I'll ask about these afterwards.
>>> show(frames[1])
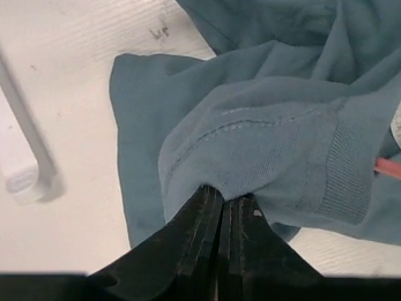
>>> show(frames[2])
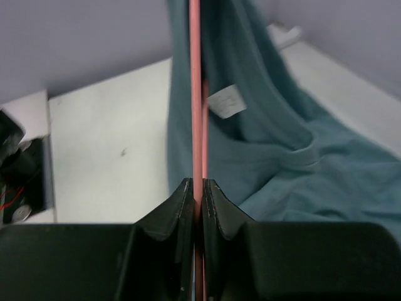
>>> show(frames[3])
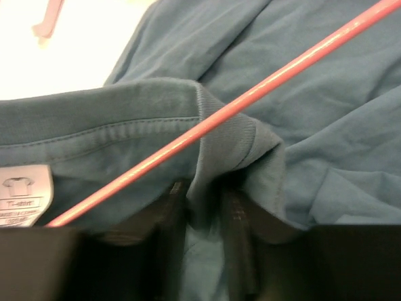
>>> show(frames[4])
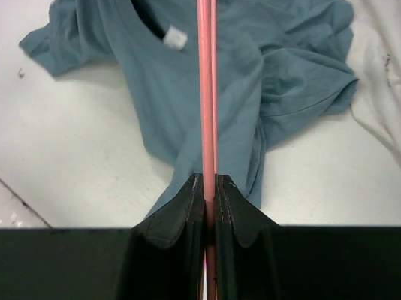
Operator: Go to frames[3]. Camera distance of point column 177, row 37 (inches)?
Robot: 9
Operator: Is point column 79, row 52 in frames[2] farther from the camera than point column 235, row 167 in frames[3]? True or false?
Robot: True
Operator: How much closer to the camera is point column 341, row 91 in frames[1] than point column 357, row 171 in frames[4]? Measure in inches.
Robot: 6
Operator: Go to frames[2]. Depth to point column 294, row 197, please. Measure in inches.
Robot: 14
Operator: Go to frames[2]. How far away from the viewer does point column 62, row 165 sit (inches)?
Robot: 19
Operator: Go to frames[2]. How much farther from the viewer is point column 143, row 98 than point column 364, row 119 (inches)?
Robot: 5
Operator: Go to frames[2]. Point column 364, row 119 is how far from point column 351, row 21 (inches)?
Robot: 10
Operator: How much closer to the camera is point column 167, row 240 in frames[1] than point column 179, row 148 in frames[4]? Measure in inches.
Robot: 12
